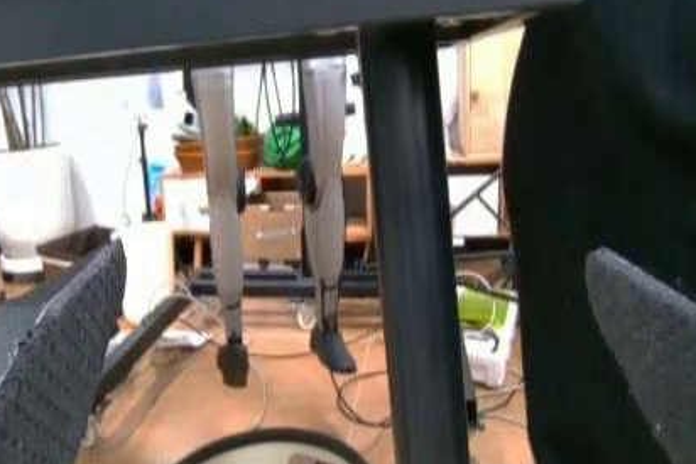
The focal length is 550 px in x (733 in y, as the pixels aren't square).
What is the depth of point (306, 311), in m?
2.088
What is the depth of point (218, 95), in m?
1.210
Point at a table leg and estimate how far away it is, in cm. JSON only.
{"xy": [402, 117], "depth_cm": 30.1}
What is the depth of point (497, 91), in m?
2.131
